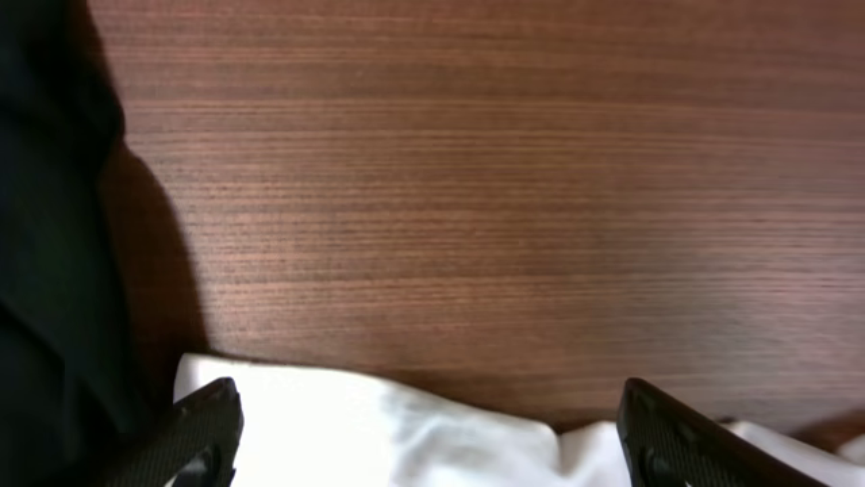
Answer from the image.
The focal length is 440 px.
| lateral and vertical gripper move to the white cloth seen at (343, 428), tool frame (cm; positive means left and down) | (3.1, 5.7) |
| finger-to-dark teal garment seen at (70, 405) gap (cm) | 12.9 |
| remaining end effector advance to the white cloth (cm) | 4.2 |
